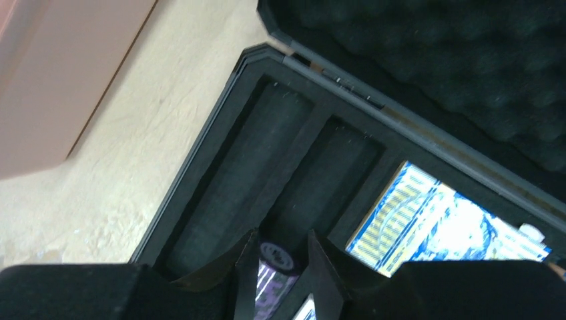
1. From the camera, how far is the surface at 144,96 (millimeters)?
255
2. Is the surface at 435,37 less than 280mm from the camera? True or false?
True.
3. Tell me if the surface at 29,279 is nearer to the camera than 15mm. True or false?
False.
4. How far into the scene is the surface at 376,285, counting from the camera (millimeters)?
71
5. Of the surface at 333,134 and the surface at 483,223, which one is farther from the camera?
surface at 333,134
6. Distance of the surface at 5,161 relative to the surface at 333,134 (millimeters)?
236
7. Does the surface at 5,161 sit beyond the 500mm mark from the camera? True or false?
False.
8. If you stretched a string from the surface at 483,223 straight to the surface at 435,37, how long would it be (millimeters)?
109
